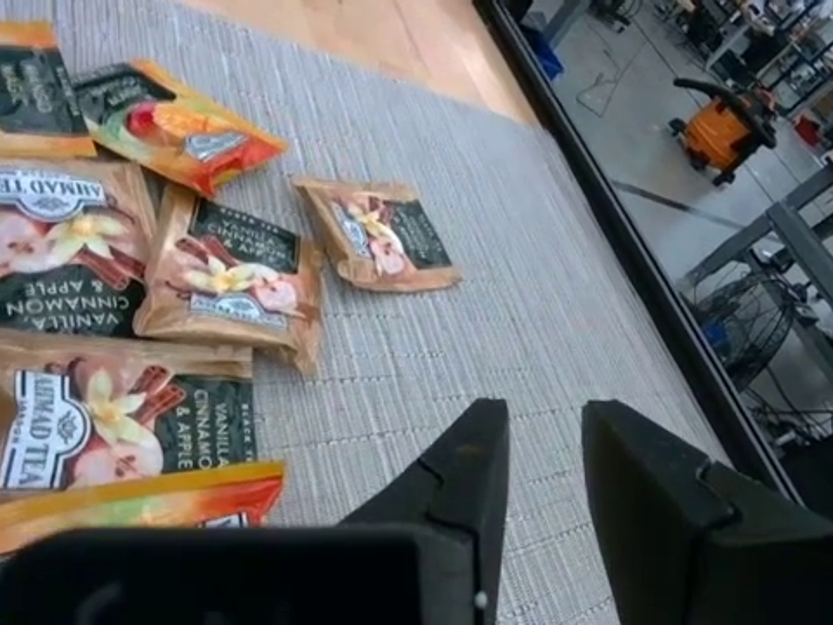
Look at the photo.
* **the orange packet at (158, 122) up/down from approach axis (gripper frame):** up by 5.0 cm
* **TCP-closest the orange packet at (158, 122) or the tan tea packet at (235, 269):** the tan tea packet
